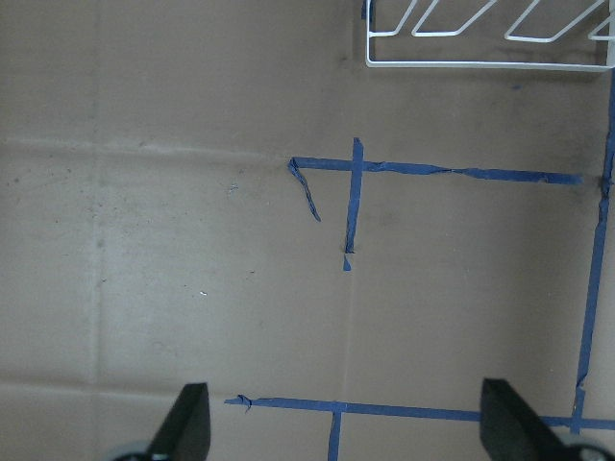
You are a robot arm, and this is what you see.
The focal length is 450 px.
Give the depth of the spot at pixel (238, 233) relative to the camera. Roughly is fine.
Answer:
43 centimeters
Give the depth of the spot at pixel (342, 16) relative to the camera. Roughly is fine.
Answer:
42 centimeters
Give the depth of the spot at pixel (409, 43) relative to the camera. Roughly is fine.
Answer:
42 centimeters
